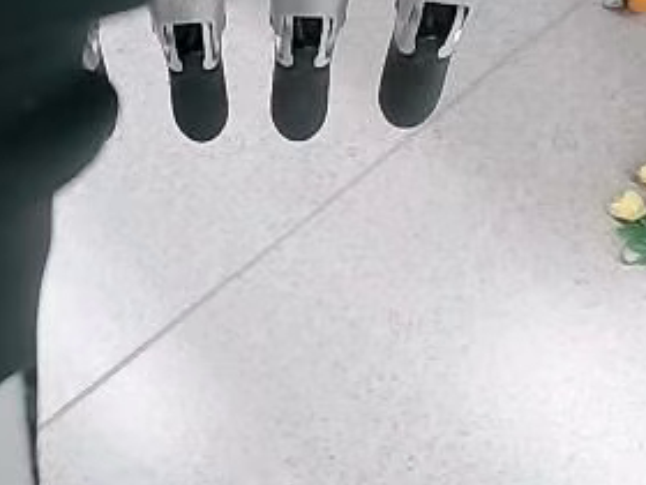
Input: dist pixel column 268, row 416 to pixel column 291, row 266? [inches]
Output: ~5.2 inches
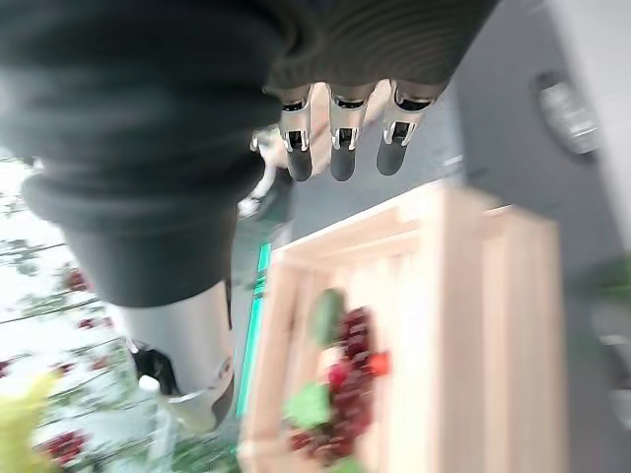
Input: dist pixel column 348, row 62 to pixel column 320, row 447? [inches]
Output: ~19.3 inches
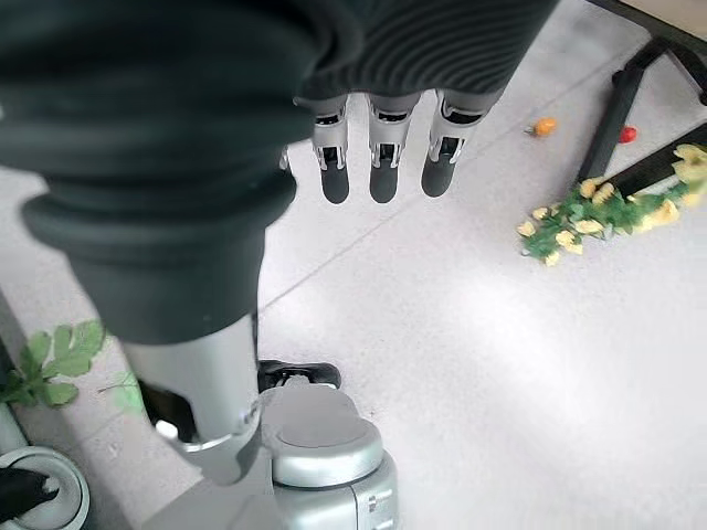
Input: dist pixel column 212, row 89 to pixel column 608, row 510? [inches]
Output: ~30.4 inches
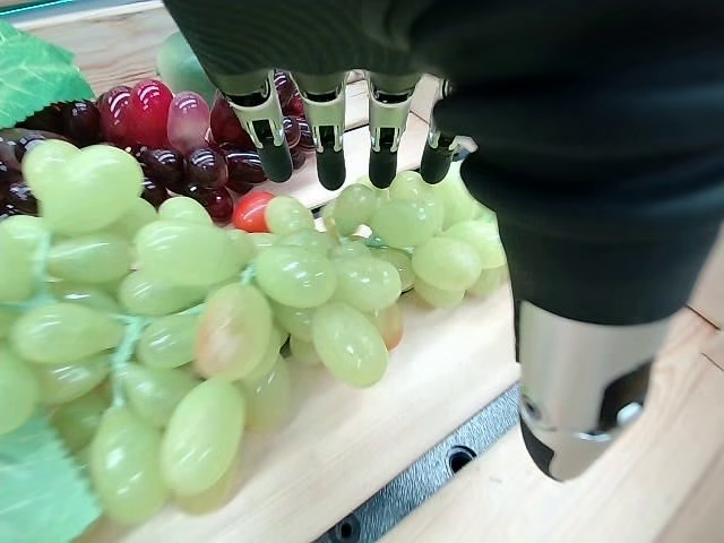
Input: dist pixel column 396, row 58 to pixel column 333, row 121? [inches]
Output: ~3.1 inches
